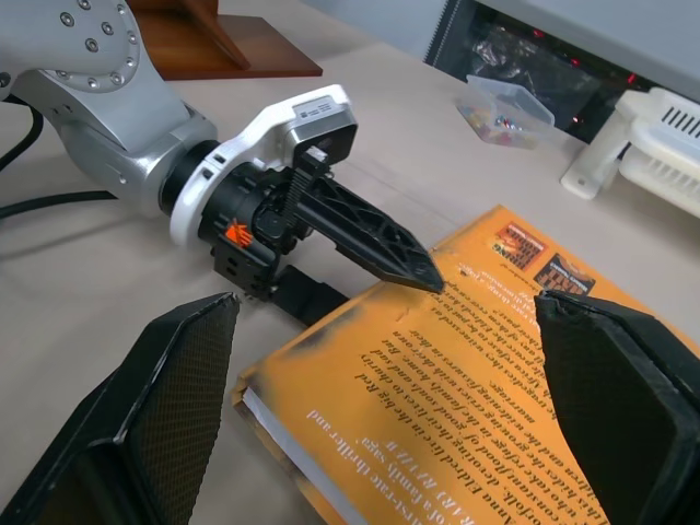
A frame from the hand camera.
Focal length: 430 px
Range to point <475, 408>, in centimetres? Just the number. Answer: 19.9
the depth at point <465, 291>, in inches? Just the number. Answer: 10.0
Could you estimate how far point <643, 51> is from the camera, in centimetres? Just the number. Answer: 76.6
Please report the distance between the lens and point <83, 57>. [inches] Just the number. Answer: 7.5
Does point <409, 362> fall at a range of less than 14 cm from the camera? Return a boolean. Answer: false
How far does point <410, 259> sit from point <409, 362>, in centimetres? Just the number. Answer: 5.1
